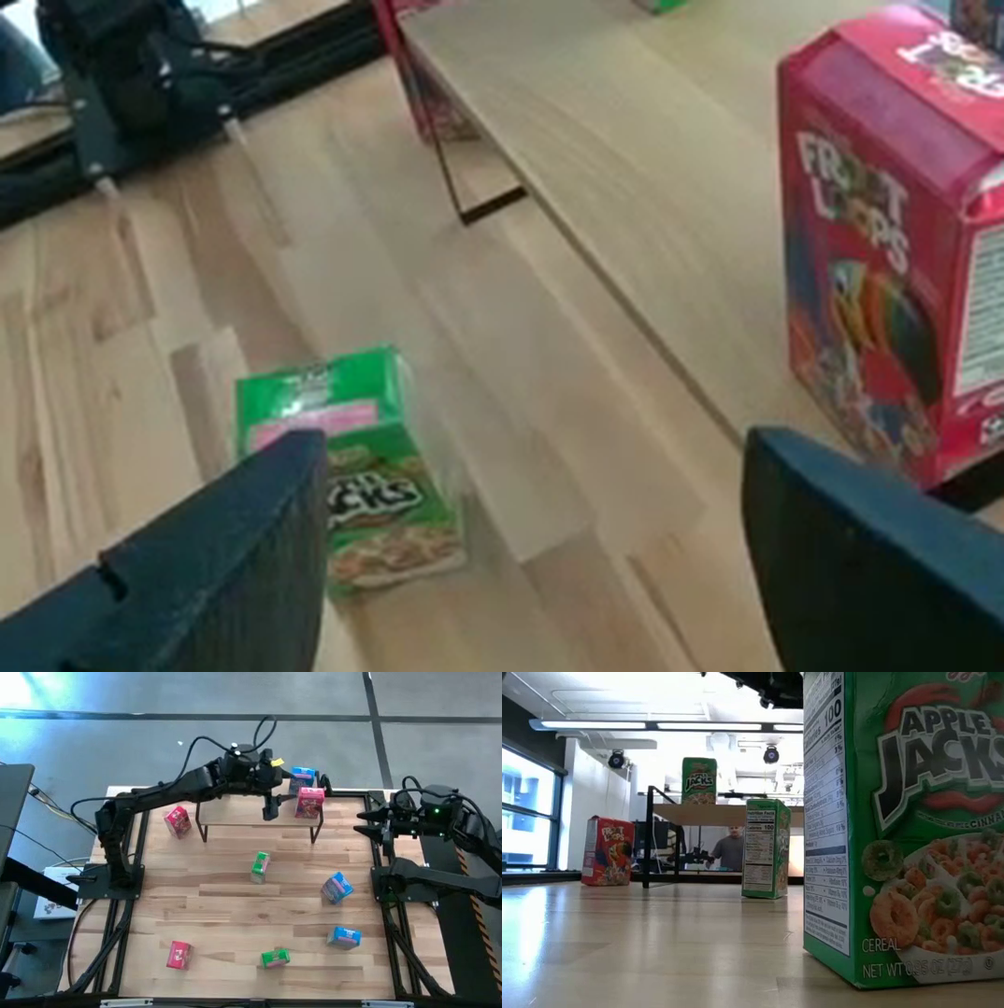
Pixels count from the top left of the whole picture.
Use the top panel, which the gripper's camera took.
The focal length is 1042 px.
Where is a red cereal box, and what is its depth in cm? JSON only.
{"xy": [944, 242], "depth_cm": 22.1}
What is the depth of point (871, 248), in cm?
25.7
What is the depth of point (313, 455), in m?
0.101
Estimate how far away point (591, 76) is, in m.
0.489
